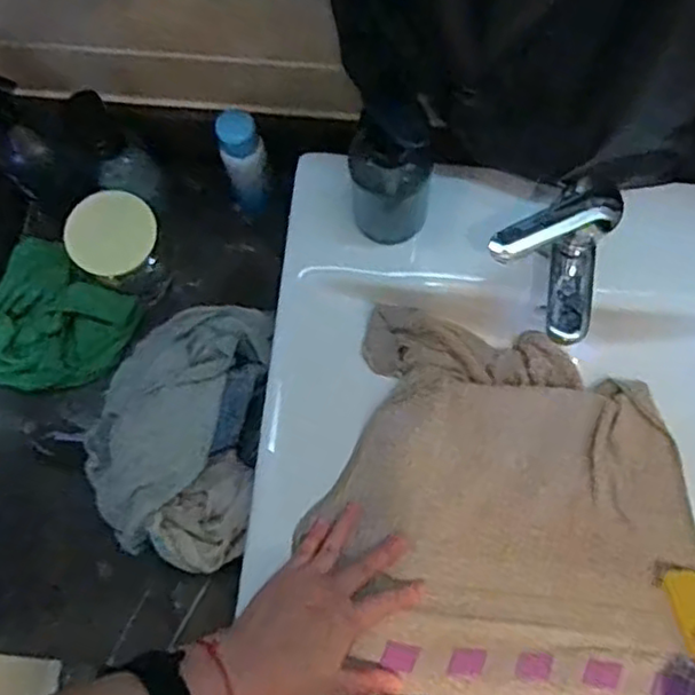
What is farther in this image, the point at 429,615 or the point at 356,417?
the point at 356,417

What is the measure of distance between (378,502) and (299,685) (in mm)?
171

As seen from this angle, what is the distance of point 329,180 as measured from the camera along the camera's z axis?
0.640 meters

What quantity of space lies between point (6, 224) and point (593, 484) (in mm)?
645

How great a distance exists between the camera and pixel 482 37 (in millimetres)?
462

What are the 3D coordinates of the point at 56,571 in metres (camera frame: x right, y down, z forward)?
(-0.279, 0.215, 0.718)

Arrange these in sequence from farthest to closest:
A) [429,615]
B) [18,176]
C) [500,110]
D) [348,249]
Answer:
1. [18,176]
2. [348,249]
3. [429,615]
4. [500,110]

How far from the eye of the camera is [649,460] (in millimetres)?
643

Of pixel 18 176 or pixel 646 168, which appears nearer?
pixel 646 168

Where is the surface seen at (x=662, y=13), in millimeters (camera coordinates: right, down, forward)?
(192, -204, 437)

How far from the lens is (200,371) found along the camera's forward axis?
0.683 metres

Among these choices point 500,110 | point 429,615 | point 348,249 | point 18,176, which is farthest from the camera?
point 18,176

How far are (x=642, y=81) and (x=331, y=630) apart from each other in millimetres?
439

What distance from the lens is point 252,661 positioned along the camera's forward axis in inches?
18.50

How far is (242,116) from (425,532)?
1.352 ft

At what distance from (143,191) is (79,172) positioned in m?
0.062

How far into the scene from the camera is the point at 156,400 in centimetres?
67.2

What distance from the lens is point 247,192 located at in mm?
786

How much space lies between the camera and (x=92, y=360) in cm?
76.7

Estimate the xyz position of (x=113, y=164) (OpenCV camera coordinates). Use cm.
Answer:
(-22.7, -17.9, 72.1)

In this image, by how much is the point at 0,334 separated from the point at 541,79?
56.3cm

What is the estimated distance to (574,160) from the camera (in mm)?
563

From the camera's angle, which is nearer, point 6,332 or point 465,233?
point 465,233
